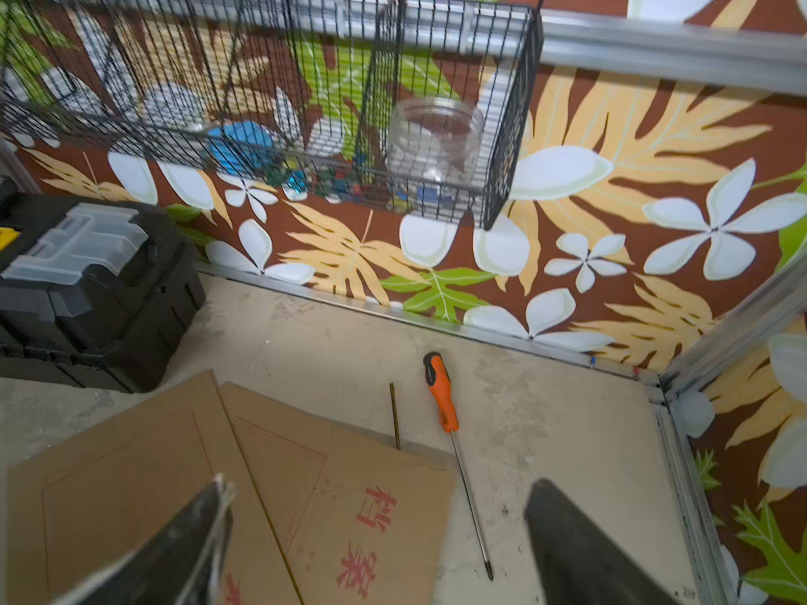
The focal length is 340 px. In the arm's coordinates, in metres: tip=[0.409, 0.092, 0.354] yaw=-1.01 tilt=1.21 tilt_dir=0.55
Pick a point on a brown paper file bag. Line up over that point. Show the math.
Brown paper file bag: pixel (356, 499)
Spot straight below the gripper: (371, 604)
Gap right in the image ≈ -0.018 m
Gap up in the image ≈ 0.086 m
Image right, in the arm's axes = (cos(yaw), sin(yaw)) = (cos(-1.01), sin(-1.01)) = (0.532, -0.847)
Image up, in the arm's axes = (-sin(yaw), cos(yaw)) = (0.847, 0.532)
Move = gap right × image right + gap up × image up = -0.018 × (0.532, -0.847) + 0.086 × (0.847, 0.532) = (0.063, 0.061) m
Target = tip + move = (0.409, 0.092) + (0.063, 0.061) = (0.472, 0.153) m
Distance to move = √(0.063² + 0.061²) = 0.088 m
Already lined up (within 0.02 m)? 0.088 ≥ 0.02, so no
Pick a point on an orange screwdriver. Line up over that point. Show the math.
Orange screwdriver: pixel (437, 378)
Spot straight below the gripper: (371, 604)
Gap right in the image ≈ 0.089 m
Gap up in the image ≈ 0.229 m
Image right, in the arm's axes = (cos(yaw), sin(yaw)) = (cos(-1.01), sin(-1.01)) = (0.532, -0.847)
Image up, in the arm's axes = (-sin(yaw), cos(yaw)) = (0.847, 0.532)
Move = gap right × image right + gap up × image up = 0.089 × (0.532, -0.847) + 0.229 × (0.847, 0.532) = (0.241, 0.046) m
Target = tip + move = (0.409, 0.092) + (0.241, 0.046) = (0.650, 0.138) m
Distance to move = √(0.241² + 0.046²) = 0.245 m
Already lined up (within 0.02 m)? 0.245 ≥ 0.02, so no
